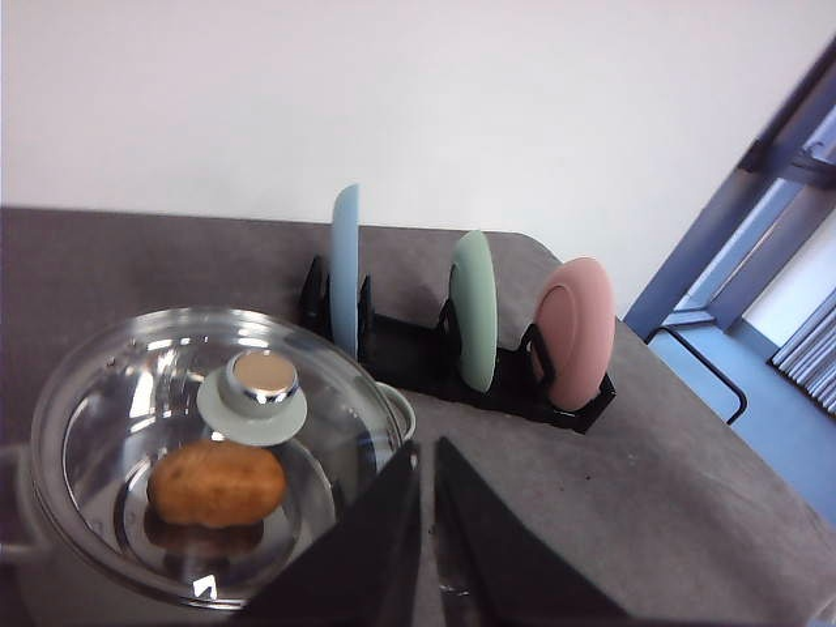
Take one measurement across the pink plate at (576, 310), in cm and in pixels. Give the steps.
True size ≈ 18.7 cm
Edge pixels: (570, 261), (582, 407)
Size in the image = √((582 − 570)² + (407 − 261)²) = 146 px
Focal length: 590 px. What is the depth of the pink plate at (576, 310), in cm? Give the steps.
Distance from the camera = focal length × true size / size in the image = 590 × 18.7 / 146 = 75.6 cm
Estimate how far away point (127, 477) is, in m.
0.450
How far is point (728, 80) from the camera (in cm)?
129.2
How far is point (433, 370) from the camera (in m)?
0.774
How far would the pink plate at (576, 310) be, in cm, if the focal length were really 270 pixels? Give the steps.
Distance from the camera = focal length × true size / size in the image = 270 × 18.7 / 146 = 34.6 cm
